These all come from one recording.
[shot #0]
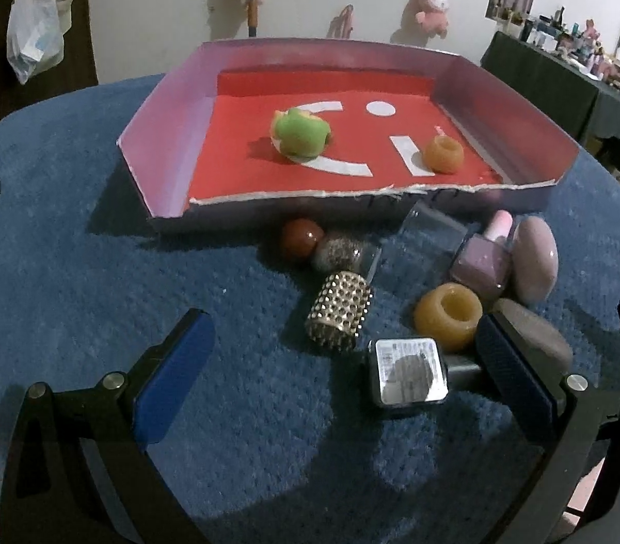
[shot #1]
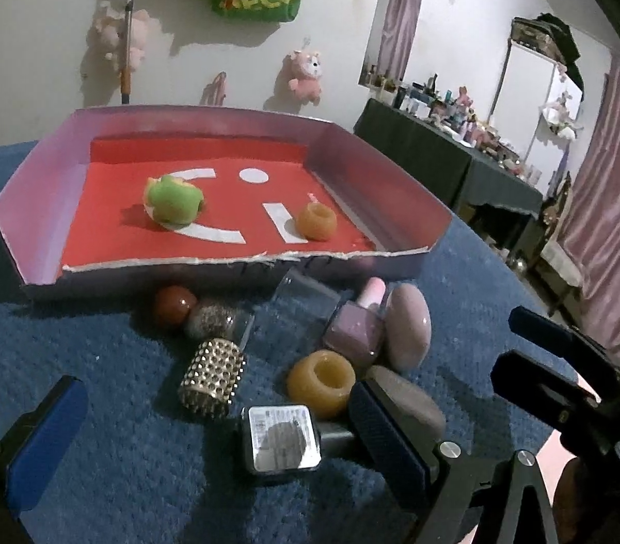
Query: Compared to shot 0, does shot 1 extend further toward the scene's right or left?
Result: Right
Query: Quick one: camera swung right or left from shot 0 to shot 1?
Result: Right
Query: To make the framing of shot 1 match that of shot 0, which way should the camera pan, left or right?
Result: Left
